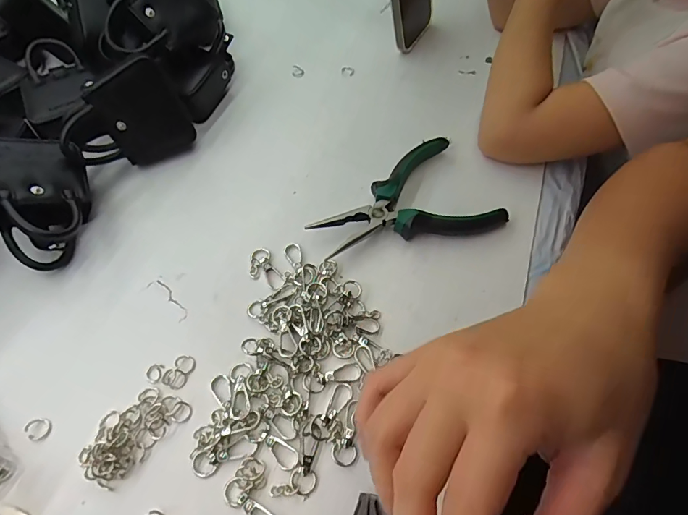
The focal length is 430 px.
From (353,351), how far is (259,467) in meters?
0.093

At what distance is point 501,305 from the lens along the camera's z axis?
316mm

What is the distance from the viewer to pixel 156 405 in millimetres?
274

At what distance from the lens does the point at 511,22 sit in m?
0.413

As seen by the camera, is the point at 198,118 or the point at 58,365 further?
the point at 198,118

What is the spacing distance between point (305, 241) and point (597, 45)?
14.14 inches

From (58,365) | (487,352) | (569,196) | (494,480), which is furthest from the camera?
(569,196)

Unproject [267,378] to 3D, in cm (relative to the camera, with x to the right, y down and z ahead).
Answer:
(-5.1, 8.0, 28.2)

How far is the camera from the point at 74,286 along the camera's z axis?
318 mm

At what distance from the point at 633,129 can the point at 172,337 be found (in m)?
0.390

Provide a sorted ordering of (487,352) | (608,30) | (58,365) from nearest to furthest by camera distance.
(487,352)
(58,365)
(608,30)

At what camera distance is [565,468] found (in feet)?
0.508

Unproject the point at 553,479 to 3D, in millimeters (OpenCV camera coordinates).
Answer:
(77, 82, 156)

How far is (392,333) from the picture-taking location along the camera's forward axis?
0.307m

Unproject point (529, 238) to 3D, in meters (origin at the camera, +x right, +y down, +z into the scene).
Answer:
(0.152, -0.016, 0.349)

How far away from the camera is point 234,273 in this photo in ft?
1.074

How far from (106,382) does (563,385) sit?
0.276m

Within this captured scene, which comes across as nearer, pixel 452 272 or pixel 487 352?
pixel 487 352

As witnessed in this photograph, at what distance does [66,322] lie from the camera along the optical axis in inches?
12.00

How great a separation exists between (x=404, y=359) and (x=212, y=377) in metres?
0.148

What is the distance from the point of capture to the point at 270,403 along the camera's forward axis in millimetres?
275

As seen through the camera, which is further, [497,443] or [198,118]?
[198,118]

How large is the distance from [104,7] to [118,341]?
29.4cm
